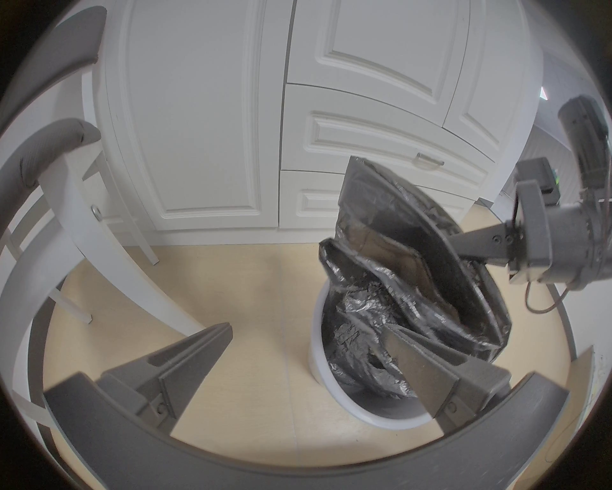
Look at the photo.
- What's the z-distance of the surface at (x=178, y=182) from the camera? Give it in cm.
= 32.9
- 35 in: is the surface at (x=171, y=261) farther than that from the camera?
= no
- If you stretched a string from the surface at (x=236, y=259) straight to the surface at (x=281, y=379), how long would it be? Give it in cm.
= 35.5
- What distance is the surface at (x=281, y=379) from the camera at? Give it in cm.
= 29.3
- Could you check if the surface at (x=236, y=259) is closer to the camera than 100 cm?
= yes
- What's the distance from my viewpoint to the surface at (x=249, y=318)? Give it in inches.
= 14.9
